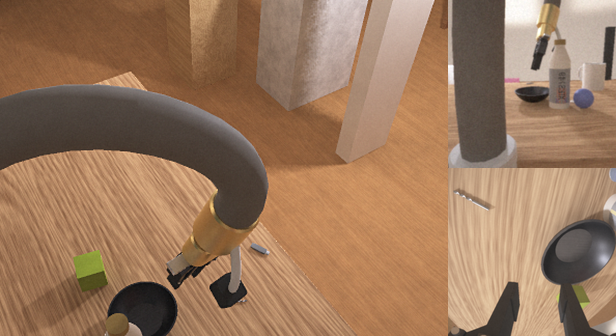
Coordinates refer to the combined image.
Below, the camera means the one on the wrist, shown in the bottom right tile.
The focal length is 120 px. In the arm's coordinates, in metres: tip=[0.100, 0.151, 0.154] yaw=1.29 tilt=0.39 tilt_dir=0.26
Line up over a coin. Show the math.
Coin: at (615, 173)
Going straight down, the gripper lands at: (526, 237)
Gap right in the picture ≈ 0.121 m
Gap up in the picture ≈ 0.094 m
Picture right, in the arm's axes = (cos(yaw), sin(yaw)) = (cos(1.29), sin(1.29)) = (0.277, 0.961)
Picture up, in the arm's axes = (-sin(yaw), cos(yaw)) = (-0.961, 0.277)
Move = gap right * picture right + gap up * picture up = 0.121 * (0.277, 0.961) + 0.094 * (-0.961, 0.277) = (-0.057, 0.142) m
Target = tip + move = (0.100, 0.151) + (-0.057, 0.142) = (0.043, 0.293) m
Distance to move = sqrt((-0.057)^2 + 0.142^2) = 0.153 m
Lined up already (within 0.02 m)? 0.153 >= 0.02, so no
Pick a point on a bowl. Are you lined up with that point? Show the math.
Bowl: at (578, 252)
Going straight down, the gripper lands at: (526, 237)
Gap right in the picture ≈ 0.082 m
Gap up in the picture ≈ -0.034 m
Picture right, in the arm's axes = (cos(yaw), sin(yaw)) = (cos(1.29), sin(1.29)) = (0.277, 0.961)
Picture up, in the arm's axes = (-sin(yaw), cos(yaw)) = (-0.961, 0.277)
Move = gap right * picture right + gap up * picture up = 0.082 * (0.277, 0.961) + (-0.034) * (-0.961, 0.277) = (0.055, 0.069) m
Target = tip + move = (0.100, 0.151) + (0.055, 0.069) = (0.155, 0.220) m
Distance to move = sqrt(0.055^2 + 0.069^2) = 0.088 m
Lined up (within 0.02 m)? 0.088 >= 0.02, so no
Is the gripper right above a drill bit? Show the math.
Drill bit: at (473, 200)
Going straight down, the gripper lands at: (526, 237)
Gap right in the picture ≈ -0.061 m
Gap up in the picture ≈ 0.056 m
Picture right, in the arm's axes = (cos(yaw), sin(yaw)) = (cos(1.29), sin(1.29)) = (0.277, 0.961)
Picture up, in the arm's axes = (-sin(yaw), cos(yaw)) = (-0.961, 0.277)
Move = gap right * picture right + gap up * picture up = -0.061 * (0.277, 0.961) + 0.056 * (-0.961, 0.277) = (-0.071, -0.043) m
Target = tip + move = (0.100, 0.151) + (-0.071, -0.043) = (0.029, 0.108) m
Distance to move = sqrt((-0.071)^2 + (-0.043)^2) = 0.083 m
Lined up (within 0.02 m)? 0.083 >= 0.02, so no
